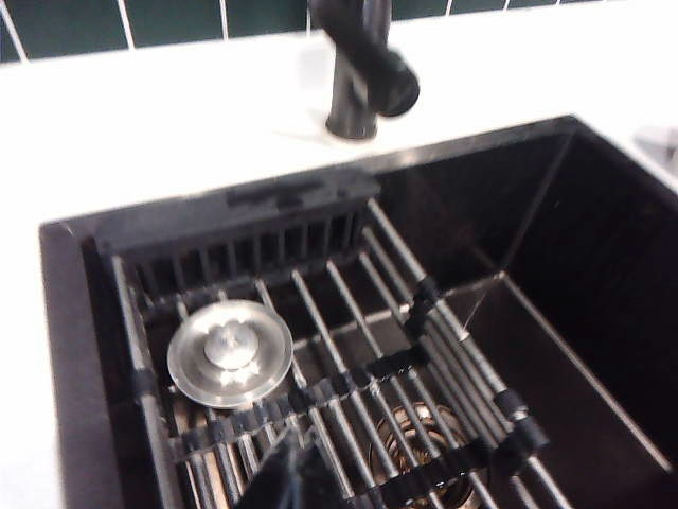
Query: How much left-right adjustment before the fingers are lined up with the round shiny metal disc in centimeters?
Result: left: 7.5 cm
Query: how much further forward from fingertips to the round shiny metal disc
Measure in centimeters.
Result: approx. 19.4 cm
